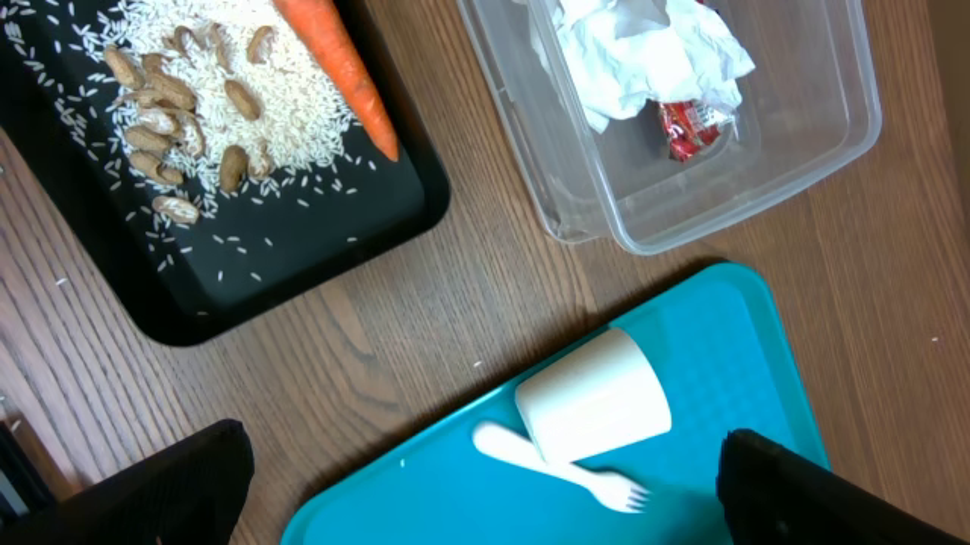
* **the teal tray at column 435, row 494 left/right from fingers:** 3.6 centimetres to the left
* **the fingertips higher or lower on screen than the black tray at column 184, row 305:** Lower
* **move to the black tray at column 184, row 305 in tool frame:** 18.4 centimetres to the left / 7.6 centimetres down / 18.9 centimetres forward
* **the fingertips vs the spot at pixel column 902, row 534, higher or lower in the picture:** Higher
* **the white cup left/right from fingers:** 6.9 centimetres to the right
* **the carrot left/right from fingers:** 7.9 centimetres to the left
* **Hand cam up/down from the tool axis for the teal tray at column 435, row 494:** Down
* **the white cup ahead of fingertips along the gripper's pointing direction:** 17.9 centimetres
